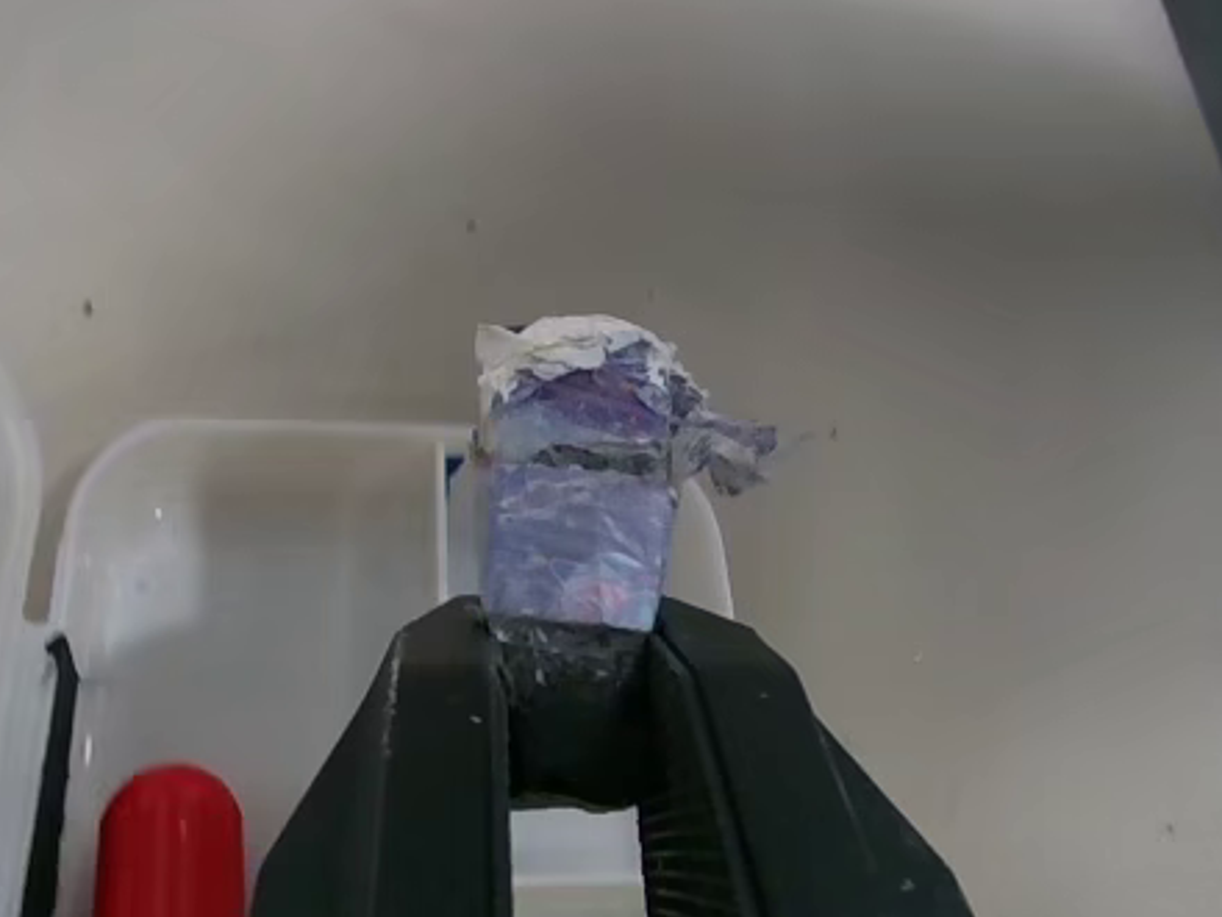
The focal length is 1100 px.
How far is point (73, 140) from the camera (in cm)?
19.2
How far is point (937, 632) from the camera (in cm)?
16.0
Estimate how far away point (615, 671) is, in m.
0.088
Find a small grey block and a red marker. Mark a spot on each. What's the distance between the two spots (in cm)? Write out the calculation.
Small grey block: at (570, 509), depth ≈ 9.2 cm
Red marker: at (168, 904), depth ≈ 12.8 cm
Offset across the image ≈ 6.3 cm
Depth offset = 12.8 - 9.2 = 3.6 cm
Distance = √(offset across the image² + depth offset²) = √(6.3² + 3.6²) = 7.3 cm
